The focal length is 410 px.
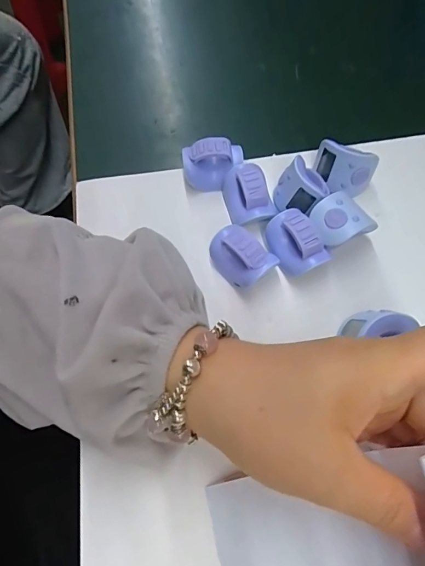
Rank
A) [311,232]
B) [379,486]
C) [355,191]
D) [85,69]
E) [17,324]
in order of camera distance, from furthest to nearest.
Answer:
[85,69] > [355,191] > [311,232] > [17,324] > [379,486]

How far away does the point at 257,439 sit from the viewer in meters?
0.155

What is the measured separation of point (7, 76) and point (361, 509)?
92.8 centimetres

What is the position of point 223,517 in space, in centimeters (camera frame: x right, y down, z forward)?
(0.6, 11.7, 20.4)

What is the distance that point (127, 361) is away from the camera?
0.555ft

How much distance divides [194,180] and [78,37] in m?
0.187

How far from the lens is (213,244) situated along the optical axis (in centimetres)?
25.5

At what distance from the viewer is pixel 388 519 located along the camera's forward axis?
0.507ft

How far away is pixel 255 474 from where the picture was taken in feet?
0.521

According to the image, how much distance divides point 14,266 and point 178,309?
80 mm

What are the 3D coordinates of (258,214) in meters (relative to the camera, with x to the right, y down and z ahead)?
(0.029, -0.044, 0.262)

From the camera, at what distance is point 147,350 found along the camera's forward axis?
0.172 metres

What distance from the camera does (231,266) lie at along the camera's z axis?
0.816 ft

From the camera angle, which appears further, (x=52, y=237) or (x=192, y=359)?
(x=52, y=237)

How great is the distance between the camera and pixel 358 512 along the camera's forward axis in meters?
0.154

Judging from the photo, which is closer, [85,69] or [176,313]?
[176,313]

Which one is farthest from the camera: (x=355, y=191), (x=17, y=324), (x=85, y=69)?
(x=85, y=69)

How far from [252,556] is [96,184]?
25.1cm

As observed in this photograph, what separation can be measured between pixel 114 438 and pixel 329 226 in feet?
0.545

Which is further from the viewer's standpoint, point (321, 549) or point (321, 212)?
point (321, 212)

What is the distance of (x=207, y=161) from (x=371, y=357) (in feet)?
0.575

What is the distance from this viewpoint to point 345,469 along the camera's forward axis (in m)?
0.145

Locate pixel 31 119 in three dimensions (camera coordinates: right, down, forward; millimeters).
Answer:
(-389, -353, 879)
